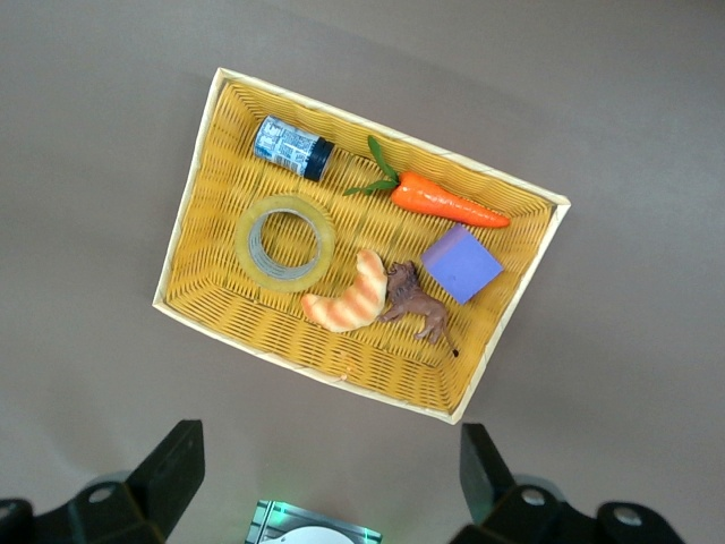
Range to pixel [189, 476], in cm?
13.8cm
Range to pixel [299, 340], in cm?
53.8cm
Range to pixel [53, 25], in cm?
49.1cm
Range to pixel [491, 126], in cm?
50.1cm
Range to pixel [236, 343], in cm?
50.8cm
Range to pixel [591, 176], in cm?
51.0cm
